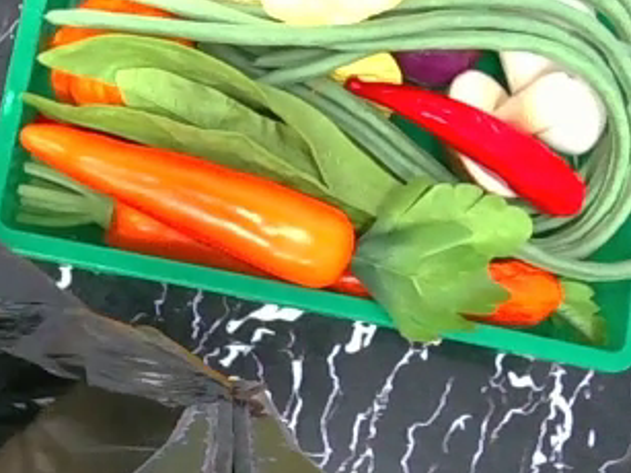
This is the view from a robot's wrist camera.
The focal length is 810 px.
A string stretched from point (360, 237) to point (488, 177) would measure 0.09 m.
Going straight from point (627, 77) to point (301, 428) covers 0.27 m.
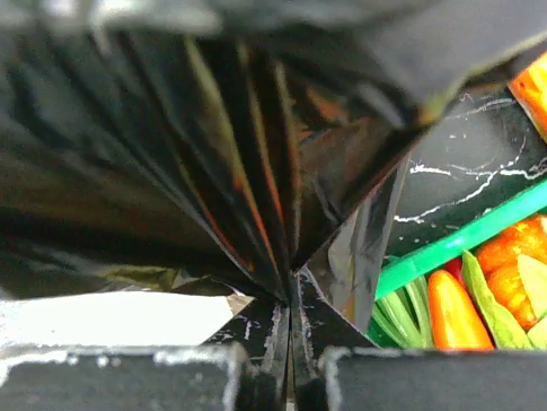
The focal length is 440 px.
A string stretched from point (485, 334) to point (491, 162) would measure 0.12 m.
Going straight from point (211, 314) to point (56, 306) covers 0.10 m.
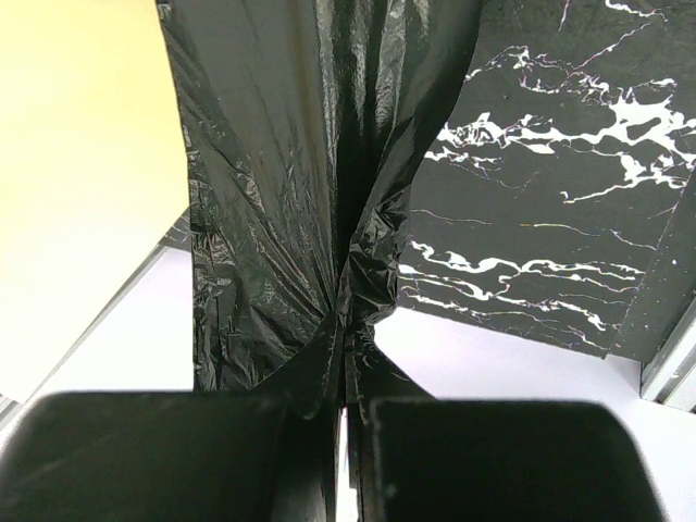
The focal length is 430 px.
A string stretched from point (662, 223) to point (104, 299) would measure 0.37 m.
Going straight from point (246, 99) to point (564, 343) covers 0.38 m.
